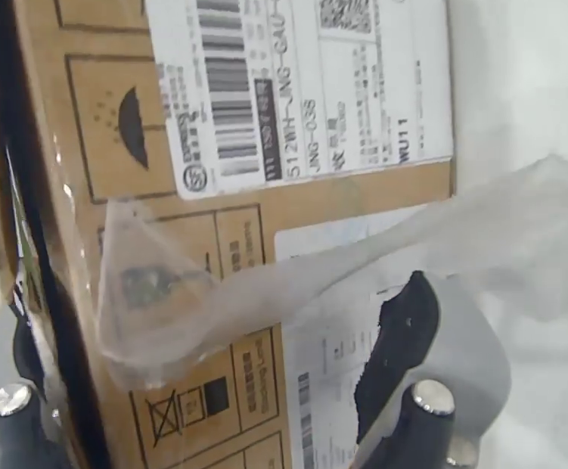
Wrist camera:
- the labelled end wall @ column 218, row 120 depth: 10 centimetres
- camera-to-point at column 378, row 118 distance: 14 centimetres
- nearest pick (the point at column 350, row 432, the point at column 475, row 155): The point at column 350, row 432
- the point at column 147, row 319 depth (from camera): 9 centimetres
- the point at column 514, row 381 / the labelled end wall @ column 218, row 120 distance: 16 centimetres
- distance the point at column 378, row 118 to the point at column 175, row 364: 11 centimetres
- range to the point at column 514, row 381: 16 centimetres
